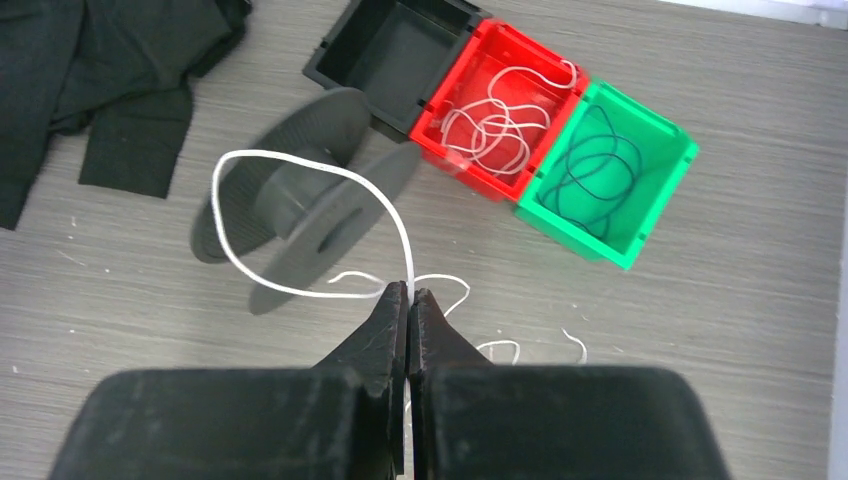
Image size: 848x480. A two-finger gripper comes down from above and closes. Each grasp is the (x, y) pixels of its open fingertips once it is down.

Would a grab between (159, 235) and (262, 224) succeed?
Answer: Yes

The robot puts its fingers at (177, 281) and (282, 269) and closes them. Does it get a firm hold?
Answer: No

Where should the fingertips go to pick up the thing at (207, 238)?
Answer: [[162, 225], [260, 216]]

